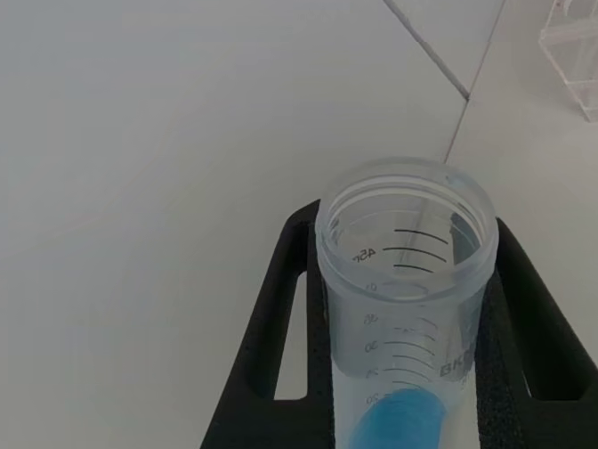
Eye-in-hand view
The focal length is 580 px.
which nearer point x=278, y=135 or point x=141, y=126: Point x=141, y=126.
depth at point x=218, y=326: 29.2 centimeters.
depth to point x=23, y=146: 23.3 centimeters.
point x=524, y=156 z-depth: 35.9 centimeters.
depth at point x=79, y=273: 24.8 centimeters.
est. distance point x=207, y=286 to point x=141, y=126: 8.2 centimeters.
depth of point x=207, y=286: 28.7 centimeters.
